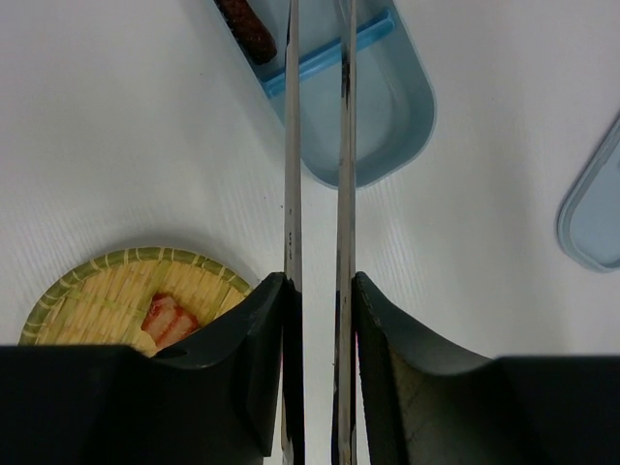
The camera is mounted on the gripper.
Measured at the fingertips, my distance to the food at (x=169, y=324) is 166 mm.
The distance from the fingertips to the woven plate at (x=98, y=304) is 192 mm.
